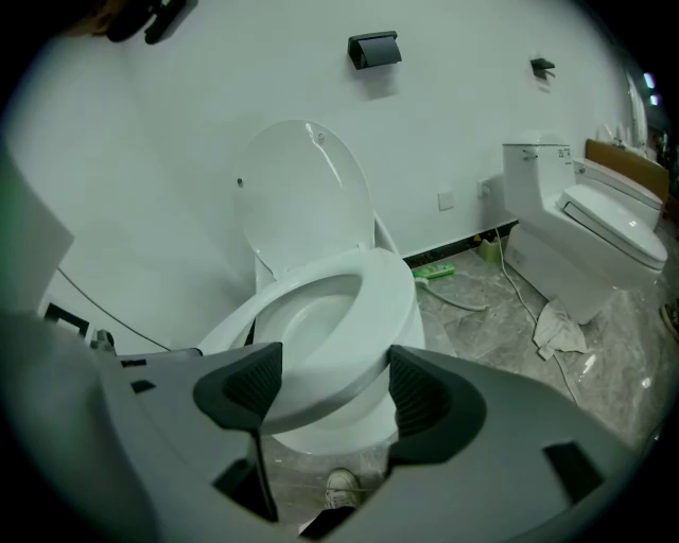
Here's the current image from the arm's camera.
Of the two, the surface at column 340, row 200 and the surface at column 447, row 228, which is closest to the camera?
A. the surface at column 340, row 200
B. the surface at column 447, row 228
A.
How far do you reckon the surface at column 449, row 330 is from the surface at column 359, row 204?
A. 609 mm
B. 320 mm
A.
Kindly provide the distance between the surface at column 447, row 228 and the surface at column 199, row 198.
A. 13245 mm
B. 6178 mm
C. 1344 mm
D. 2882 mm
C.
